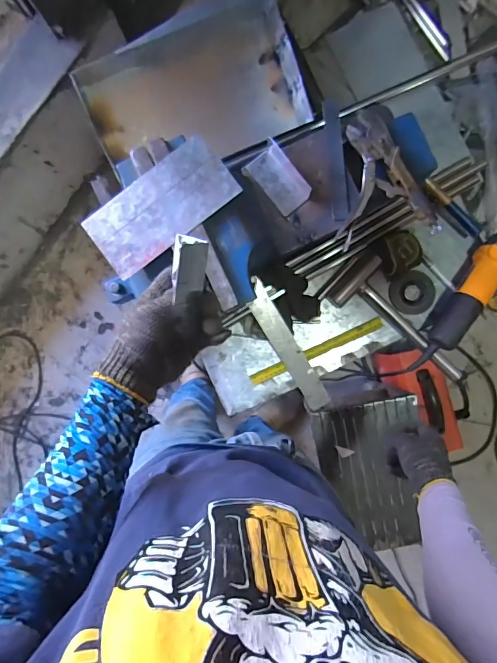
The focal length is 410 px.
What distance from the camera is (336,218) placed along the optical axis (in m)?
0.62

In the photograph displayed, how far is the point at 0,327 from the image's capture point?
1.34 meters

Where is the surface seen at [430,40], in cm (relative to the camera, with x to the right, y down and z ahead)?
(58.3, -93.3, 130.4)

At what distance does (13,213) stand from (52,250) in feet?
0.73

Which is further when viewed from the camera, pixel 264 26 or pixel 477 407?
pixel 477 407

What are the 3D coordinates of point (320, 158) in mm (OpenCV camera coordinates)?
(111, -265, 624)

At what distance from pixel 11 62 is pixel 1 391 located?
95.7 centimetres

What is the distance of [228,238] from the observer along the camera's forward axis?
1.879ft

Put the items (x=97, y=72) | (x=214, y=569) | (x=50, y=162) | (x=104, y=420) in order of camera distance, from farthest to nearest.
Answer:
(x=50, y=162), (x=97, y=72), (x=104, y=420), (x=214, y=569)

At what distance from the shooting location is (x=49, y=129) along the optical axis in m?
1.07

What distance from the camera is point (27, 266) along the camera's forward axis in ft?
4.41

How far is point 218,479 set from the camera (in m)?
0.43

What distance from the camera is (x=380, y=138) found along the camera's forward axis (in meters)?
0.62

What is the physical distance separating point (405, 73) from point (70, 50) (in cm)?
76.6

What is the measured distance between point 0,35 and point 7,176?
39.6 cm

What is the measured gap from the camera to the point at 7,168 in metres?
1.02

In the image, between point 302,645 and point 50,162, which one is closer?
point 302,645

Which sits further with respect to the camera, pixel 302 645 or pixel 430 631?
pixel 430 631

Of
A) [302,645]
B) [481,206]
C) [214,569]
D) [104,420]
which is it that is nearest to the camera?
[302,645]

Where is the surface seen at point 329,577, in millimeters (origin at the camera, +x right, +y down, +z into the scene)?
(59, 179, 296)

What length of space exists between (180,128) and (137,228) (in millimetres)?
327

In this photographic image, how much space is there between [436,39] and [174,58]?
1.01 metres

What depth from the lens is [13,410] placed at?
1363mm
